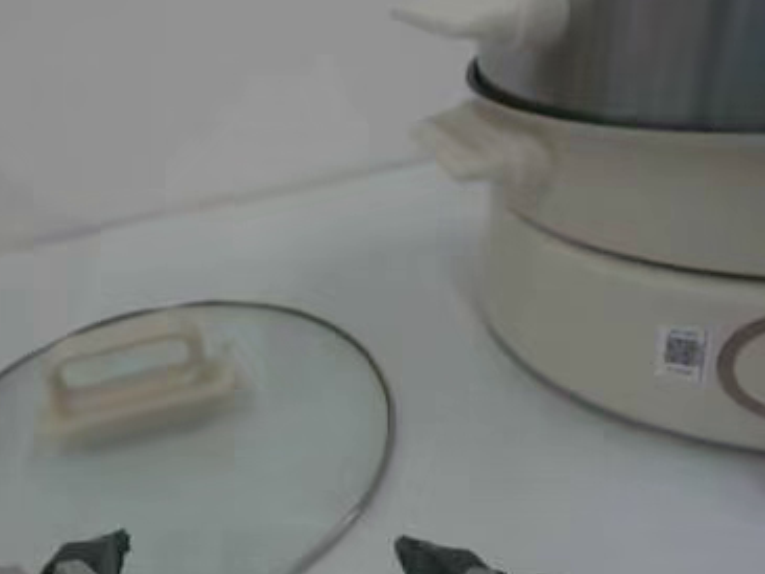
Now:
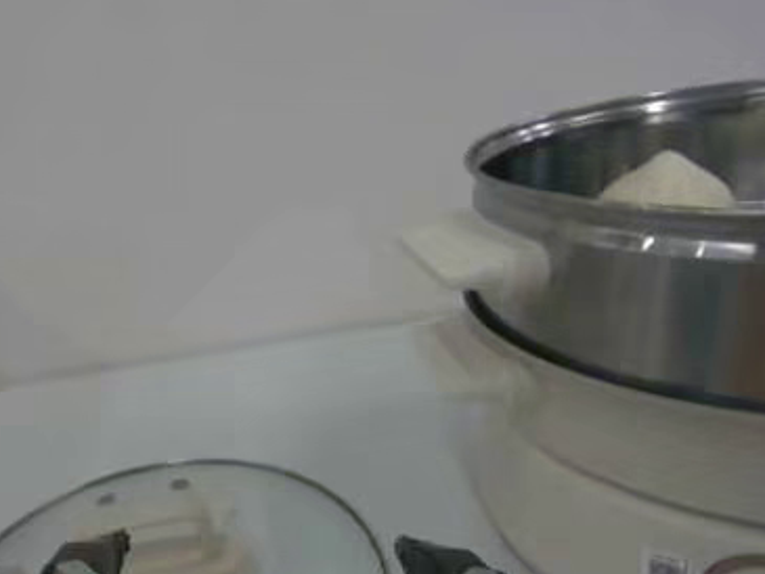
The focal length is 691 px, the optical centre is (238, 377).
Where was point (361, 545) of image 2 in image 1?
[362, 370]
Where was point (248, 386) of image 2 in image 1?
[237, 235]
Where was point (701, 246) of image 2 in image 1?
out of view
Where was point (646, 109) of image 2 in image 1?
out of view
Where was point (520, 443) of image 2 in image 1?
[528, 235]
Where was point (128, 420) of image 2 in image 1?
[114, 273]
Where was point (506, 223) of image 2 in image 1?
out of view
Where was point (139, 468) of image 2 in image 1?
[126, 315]
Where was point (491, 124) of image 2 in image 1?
out of view
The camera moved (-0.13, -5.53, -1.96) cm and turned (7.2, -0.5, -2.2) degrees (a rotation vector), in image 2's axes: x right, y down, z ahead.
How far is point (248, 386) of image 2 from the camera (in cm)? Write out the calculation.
Same point in image 1: (237, 235)
Lens distortion: small
With the camera's turn undone = (237, 235) rotated by (-7.2, 0.5, 2.2) degrees = (247, 324)
Parallax in y = 324 - 386 = -62 px
Pixels from centre = 324 - 377 = -53 px
Depth = (focal length * move down - pixels from centre * move ahead) / parallax = (691 * (-5.53) - (-53) * (-1.96)) / (-62) = (-3821.23 - 103.88) / (-62) = -3925.11 / (-62) = 63.3 cm
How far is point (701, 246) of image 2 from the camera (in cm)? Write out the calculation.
Same point in image 1: out of view, so can't triangulate
Depth ≈ 23.5 cm
